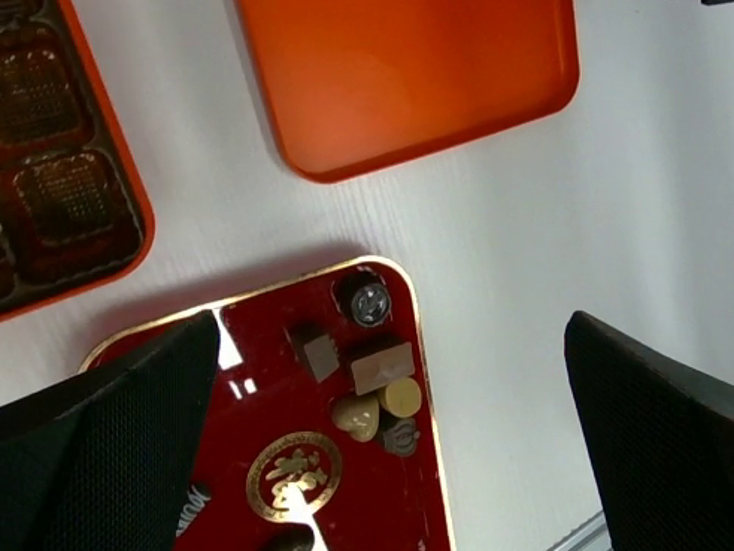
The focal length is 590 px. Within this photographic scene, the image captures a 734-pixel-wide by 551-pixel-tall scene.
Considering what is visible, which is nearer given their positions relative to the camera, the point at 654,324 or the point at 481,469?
the point at 481,469

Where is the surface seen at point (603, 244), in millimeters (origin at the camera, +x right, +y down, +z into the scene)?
(161, -21, 389)

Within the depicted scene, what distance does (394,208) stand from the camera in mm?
318

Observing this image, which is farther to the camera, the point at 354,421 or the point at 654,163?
the point at 654,163

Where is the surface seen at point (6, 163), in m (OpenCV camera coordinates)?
(-0.139, -0.044, 0.232)

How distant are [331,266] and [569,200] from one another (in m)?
0.17

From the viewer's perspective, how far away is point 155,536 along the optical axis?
115 millimetres

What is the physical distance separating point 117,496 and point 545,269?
1.042ft

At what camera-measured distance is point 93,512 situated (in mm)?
92

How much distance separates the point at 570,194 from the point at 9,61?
0.991 ft

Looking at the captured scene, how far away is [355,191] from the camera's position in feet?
1.00

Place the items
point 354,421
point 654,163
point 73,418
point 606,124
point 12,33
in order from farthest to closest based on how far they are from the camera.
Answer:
1. point 654,163
2. point 606,124
3. point 354,421
4. point 12,33
5. point 73,418

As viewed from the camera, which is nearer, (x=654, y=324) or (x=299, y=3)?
(x=299, y=3)

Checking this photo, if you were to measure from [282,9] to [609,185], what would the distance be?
0.24 meters

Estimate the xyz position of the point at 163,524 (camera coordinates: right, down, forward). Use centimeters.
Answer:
(-4.0, 4.9, 11.9)

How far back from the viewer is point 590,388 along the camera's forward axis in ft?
0.43

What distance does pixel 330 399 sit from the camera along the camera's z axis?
329mm

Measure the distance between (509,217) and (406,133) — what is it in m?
0.09

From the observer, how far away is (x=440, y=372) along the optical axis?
0.36 meters

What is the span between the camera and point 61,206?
0.801 ft

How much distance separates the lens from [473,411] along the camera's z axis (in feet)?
1.24

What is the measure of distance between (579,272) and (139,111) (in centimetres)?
28.3

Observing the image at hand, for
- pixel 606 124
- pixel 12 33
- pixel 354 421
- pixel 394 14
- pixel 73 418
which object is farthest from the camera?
pixel 606 124
